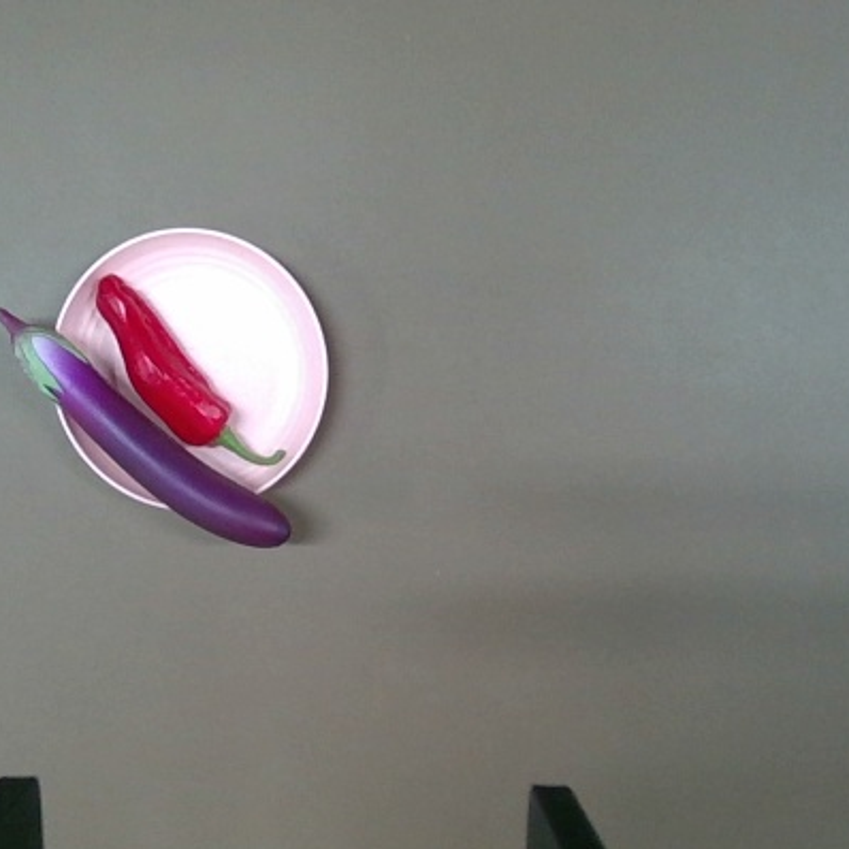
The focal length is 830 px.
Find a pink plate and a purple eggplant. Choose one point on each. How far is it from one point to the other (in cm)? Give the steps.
Pink plate: pixel (229, 299), depth ≈ 59.6 cm
Purple eggplant: pixel (210, 500), depth ≈ 56.2 cm
Offset across the image ≈ 14.6 cm
Depth offset = 59.6 - 56.2 = 3.4 cm
Straight-line distance = sqrt(offset across the image^2 + depth offset^2) = sqrt(14.6^2 + 3.4^2) = 15.0 cm
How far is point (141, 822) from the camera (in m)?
0.668
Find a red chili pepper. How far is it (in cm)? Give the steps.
Position in the image: (171, 385)
Edge pixels: (96, 296), (242, 457)
Size in the image = sqrt((242 - 96)^2 + (457 - 296)^2) = 217 px
True size ≈ 15.1 cm
Depth = focal length * true size / size in the image = 830 * 15.1 / 217 = 57.8 cm
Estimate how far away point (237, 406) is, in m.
0.608
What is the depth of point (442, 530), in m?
0.622
